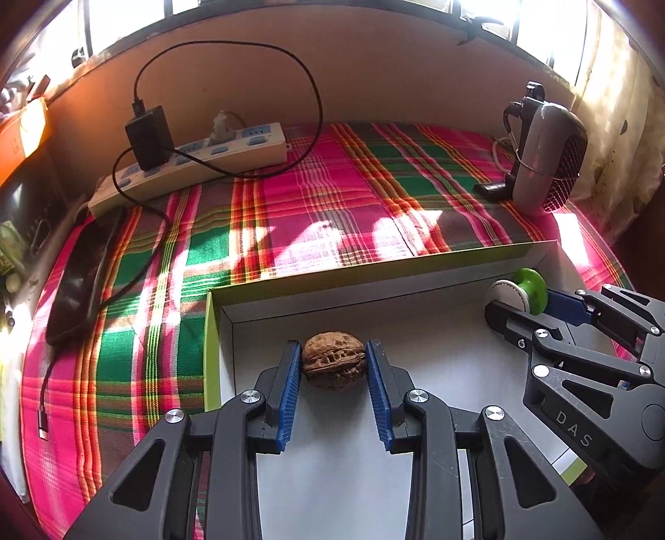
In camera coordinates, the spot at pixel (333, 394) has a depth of 118 millimetres.
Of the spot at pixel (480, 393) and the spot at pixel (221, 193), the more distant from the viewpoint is the spot at pixel (221, 193).
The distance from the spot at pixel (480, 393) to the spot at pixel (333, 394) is 82 millimetres.
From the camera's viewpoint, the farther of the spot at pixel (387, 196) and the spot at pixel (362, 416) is the spot at pixel (387, 196).
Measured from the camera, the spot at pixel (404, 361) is 128 millimetres away.
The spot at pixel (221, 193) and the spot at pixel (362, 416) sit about 219 millimetres from each other.
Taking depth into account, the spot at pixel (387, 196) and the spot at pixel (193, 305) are 180 millimetres apart.
